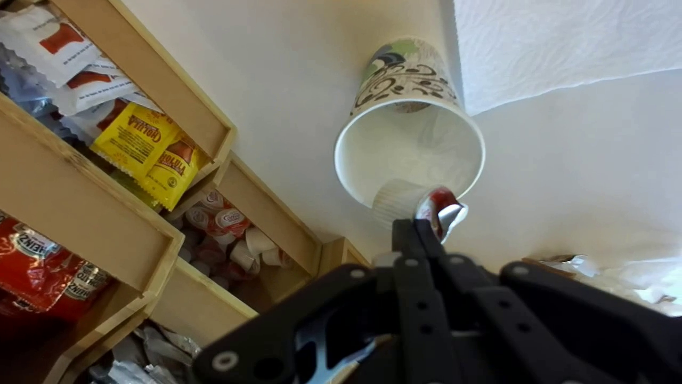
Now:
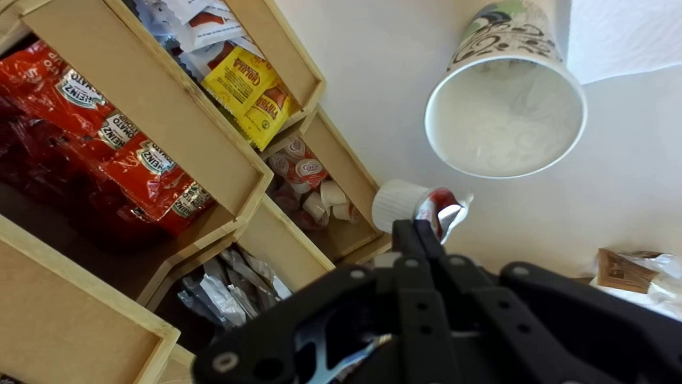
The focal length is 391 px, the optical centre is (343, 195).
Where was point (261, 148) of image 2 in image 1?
[169, 208]
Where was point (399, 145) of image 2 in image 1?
[321, 184]
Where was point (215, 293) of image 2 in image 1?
[129, 379]
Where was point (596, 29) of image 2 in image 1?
[484, 62]
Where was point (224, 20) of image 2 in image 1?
[110, 78]
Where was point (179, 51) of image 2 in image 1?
[59, 115]
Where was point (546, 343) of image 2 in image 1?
on the gripper
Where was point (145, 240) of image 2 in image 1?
[36, 334]
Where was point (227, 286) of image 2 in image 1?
[144, 367]
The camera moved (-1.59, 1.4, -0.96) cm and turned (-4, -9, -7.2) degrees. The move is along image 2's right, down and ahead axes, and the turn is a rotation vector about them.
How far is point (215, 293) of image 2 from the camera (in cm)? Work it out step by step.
In image 1: (129, 379)
Lens distortion: small
Corrected for the turn = (129, 379) rotated by (4, 9, 7.2) degrees = (190, 314)
Shift in x = 190 - 215 = -25 px
Pixels from centre = 190 - 343 = -153 px
Depth = (focal length * move right - pixels from centre * move ahead) / shift = (391 * (-1.59) - (-153) * (-0.96)) / (-25) = (-621.69 - 146.88) / (-25) = -768.57 / (-25) = 30.7 cm
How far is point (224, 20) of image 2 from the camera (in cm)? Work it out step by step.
In image 1: (110, 78)
Lens distortion: small
Corrected for the turn = (110, 78) rotated by (4, 9, 7.2) degrees = (199, 34)
Shift in x = 199 - 224 = -25 px
Pixels from centre = 199 - 343 = -144 px
Depth = (focal length * move right - pixels from centre * move ahead) / shift = (391 * (-1.59) - (-144) * (-0.96)) / (-25) = (-621.69 - 138.24) / (-25) = -759.93 / (-25) = 30.4 cm
